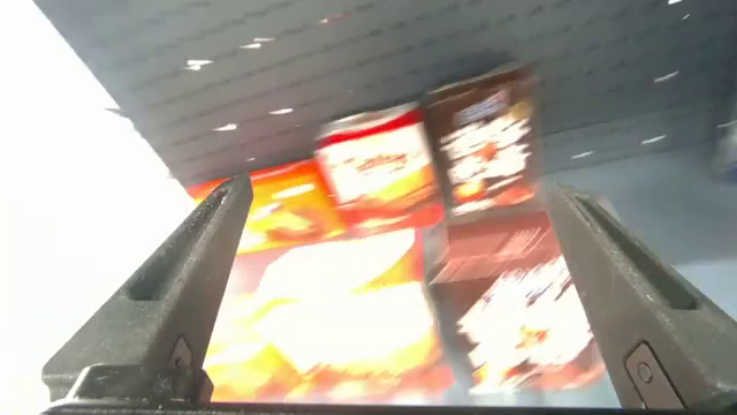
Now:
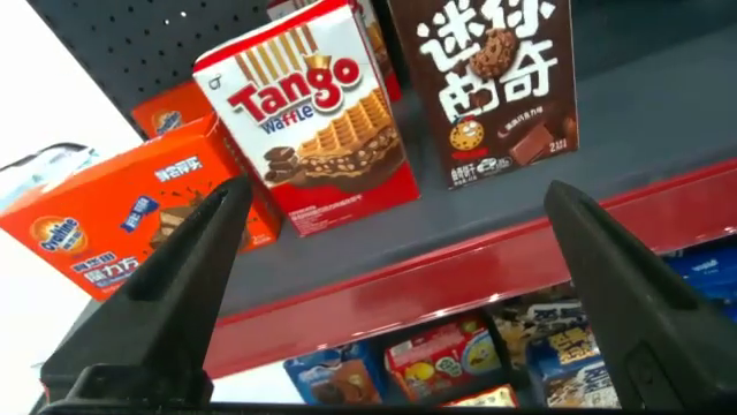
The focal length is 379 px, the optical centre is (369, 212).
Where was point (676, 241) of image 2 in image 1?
out of view
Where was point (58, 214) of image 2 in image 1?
hidden
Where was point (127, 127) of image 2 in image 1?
[181, 198]
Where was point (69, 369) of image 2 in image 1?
on the gripper
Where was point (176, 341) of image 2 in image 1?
on the gripper
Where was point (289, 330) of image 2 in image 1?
out of view
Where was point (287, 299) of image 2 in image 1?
out of view
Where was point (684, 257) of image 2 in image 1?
hidden
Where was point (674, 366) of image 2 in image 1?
on the gripper
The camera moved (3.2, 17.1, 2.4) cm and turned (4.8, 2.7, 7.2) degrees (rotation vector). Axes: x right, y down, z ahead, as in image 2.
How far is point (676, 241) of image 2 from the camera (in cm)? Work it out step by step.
Match in image 1: out of view, so can't triangulate
Estimated depth ≈ 21.8 cm
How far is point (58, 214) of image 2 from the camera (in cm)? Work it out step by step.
Match in image 1: hidden, so can't triangulate
Estimated depth ≈ 27.2 cm
